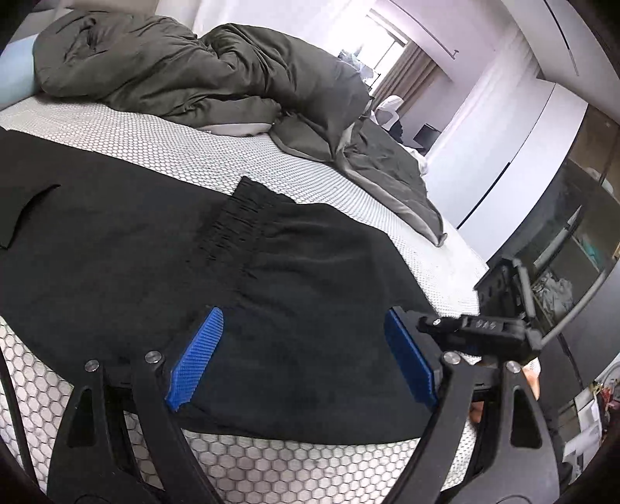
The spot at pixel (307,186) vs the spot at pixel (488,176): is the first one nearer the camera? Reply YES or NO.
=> YES.
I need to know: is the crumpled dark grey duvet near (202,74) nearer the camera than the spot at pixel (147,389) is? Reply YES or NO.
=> NO.
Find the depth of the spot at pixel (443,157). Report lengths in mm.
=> 2053 mm.
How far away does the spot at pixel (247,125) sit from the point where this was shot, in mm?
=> 612 mm.
